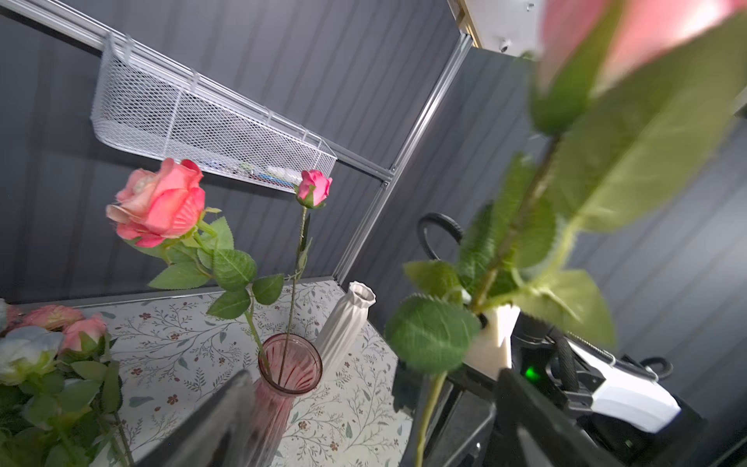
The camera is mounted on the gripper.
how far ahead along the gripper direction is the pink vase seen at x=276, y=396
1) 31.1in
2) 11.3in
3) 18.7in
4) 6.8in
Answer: 4)
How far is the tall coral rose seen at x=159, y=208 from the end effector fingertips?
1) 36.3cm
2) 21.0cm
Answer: 2)
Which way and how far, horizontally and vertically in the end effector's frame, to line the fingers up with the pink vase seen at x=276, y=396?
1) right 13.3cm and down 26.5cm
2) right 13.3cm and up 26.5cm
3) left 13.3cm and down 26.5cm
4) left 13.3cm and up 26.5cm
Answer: 3)
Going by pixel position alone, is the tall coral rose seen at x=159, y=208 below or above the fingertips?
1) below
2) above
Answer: 2)
